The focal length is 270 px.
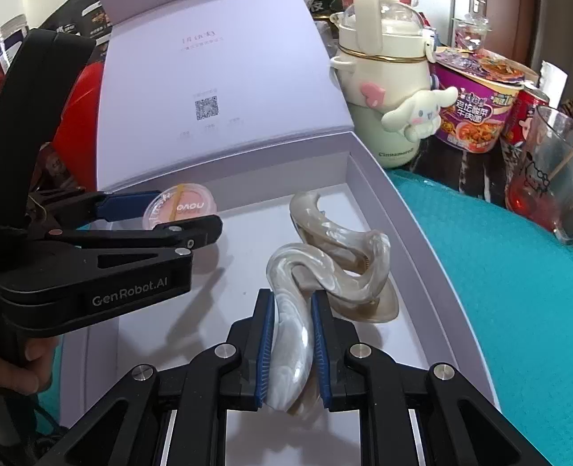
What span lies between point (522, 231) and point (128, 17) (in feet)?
1.513

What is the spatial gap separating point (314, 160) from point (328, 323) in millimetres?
152

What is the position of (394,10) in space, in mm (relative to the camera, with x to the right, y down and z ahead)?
(86, -178, 154)

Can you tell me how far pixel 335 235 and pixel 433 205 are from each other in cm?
12.9

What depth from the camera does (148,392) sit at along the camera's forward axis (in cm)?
5.7

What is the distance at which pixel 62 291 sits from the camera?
6.2 cm

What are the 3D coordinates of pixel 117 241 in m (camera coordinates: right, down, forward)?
(-0.074, 0.004, 0.105)

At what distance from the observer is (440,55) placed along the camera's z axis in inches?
9.22

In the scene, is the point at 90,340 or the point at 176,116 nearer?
the point at 90,340

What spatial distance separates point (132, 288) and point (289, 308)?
61 mm

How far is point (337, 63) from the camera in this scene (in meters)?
0.188

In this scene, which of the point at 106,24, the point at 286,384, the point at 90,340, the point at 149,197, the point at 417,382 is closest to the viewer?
the point at 417,382

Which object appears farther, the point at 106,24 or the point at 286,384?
the point at 106,24

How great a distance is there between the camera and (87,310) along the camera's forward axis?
0.072 m

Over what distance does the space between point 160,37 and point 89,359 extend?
0.288m

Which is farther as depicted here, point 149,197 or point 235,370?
point 149,197

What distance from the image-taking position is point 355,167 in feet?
0.677

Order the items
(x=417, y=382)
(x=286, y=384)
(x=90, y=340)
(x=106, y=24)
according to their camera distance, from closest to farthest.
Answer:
(x=417, y=382) → (x=286, y=384) → (x=90, y=340) → (x=106, y=24)

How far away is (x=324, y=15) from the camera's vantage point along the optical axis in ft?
1.075

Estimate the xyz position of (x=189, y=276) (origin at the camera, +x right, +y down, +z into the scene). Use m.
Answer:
(-0.041, 0.019, 0.111)

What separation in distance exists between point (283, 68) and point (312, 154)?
0.261 ft

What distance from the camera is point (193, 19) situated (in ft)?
0.672

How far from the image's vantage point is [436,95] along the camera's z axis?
0.606ft
